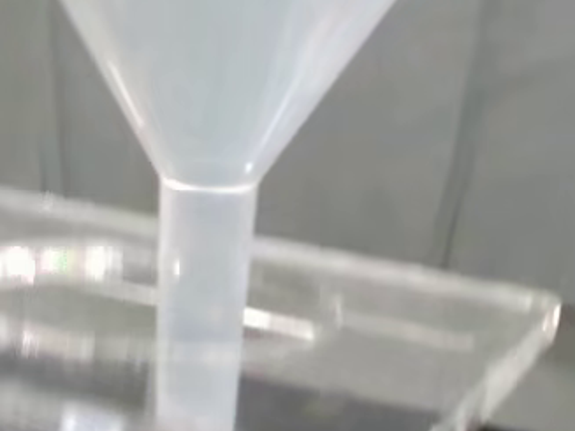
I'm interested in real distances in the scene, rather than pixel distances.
Input: Measure the straight-line distance from the spot at column 278, row 236 to the spot at column 489, row 169.
Output: 208mm
Input: How far would I have to move to get from the spot at column 524, row 23 to the spot at column 294, row 189 in a straight line?
Output: 251mm
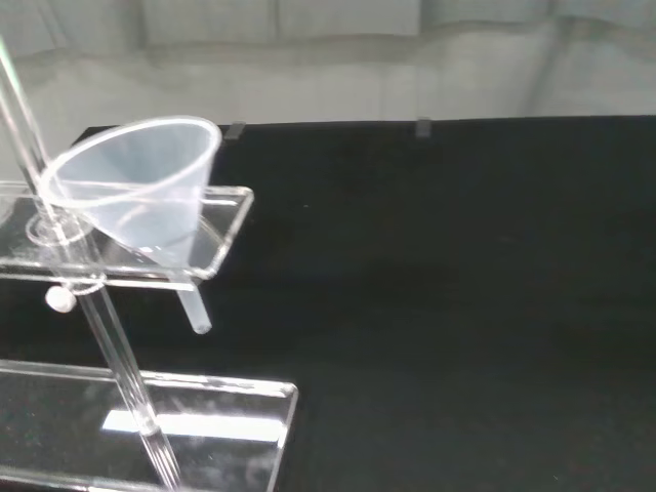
Input: Measure the straight-line distance from the spot at column 186, row 243 to the spot at column 626, row 352.
Output: 345mm
Input: How far would I have to move to get from the spot at column 622, row 251 to the spot at column 168, row 219 in a straight line?
Output: 430mm
